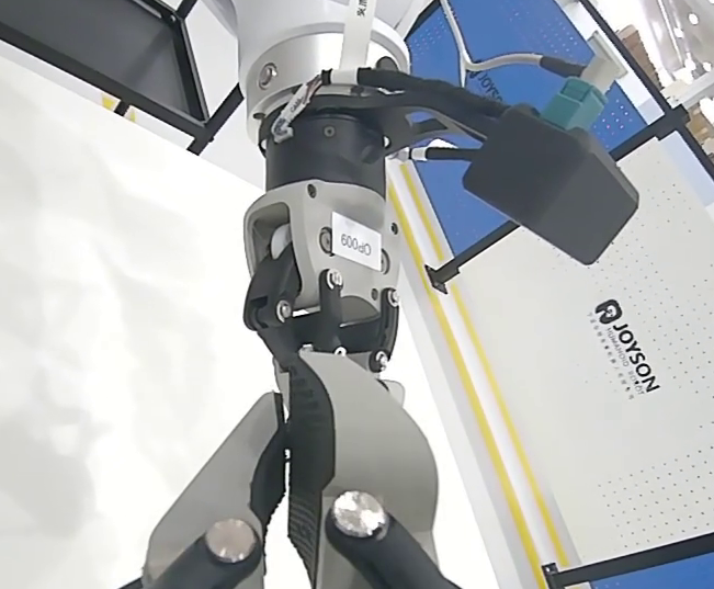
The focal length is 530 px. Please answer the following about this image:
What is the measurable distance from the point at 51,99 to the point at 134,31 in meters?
0.565

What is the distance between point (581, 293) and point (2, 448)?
1.554 metres

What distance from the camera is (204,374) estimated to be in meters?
0.381

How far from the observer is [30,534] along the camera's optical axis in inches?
9.26

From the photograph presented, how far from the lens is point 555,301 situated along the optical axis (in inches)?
63.40

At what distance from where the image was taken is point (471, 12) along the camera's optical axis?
2.116 m

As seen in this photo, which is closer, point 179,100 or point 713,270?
point 179,100

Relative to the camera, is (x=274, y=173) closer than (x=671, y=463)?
Yes

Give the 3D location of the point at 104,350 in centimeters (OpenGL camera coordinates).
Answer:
(-16.7, -3.9, -33.0)

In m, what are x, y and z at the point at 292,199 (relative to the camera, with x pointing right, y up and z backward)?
(-0.028, 0.036, -0.219)

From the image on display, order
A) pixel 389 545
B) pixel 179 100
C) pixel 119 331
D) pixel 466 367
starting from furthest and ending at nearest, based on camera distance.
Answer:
1. pixel 466 367
2. pixel 179 100
3. pixel 119 331
4. pixel 389 545

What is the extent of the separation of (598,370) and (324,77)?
1.492 meters

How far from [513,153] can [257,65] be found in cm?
12.7

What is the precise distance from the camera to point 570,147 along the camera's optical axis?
0.175 m

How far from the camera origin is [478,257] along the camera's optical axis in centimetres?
175.8

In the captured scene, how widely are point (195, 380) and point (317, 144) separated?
0.212 meters

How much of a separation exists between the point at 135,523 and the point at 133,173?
0.946 feet

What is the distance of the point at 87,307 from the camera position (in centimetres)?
33.8

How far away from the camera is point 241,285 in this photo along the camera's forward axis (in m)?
0.468

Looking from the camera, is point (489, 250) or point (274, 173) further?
point (489, 250)

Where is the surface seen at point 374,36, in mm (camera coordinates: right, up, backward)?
(5, 110, -249)

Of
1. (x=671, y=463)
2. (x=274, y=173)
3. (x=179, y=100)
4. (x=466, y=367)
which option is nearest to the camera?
(x=274, y=173)

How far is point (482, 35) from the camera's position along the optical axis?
2055 millimetres
